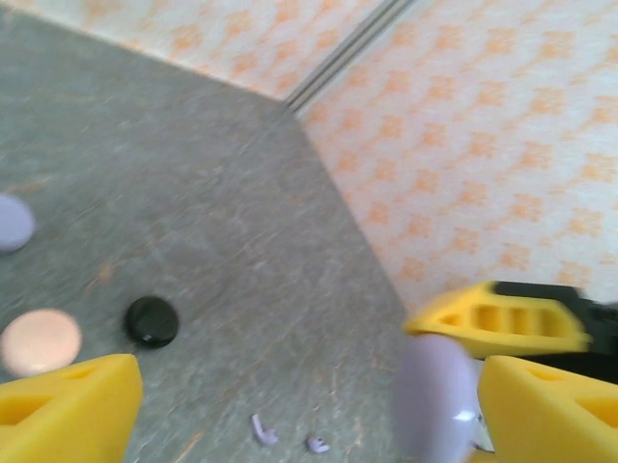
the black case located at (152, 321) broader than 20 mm Yes.
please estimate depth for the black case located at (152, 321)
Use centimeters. Approx. 33.6 cm.
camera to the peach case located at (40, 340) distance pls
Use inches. Approx. 10.5 in.
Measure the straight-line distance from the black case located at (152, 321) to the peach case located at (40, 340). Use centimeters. Approx. 8.7 cm.
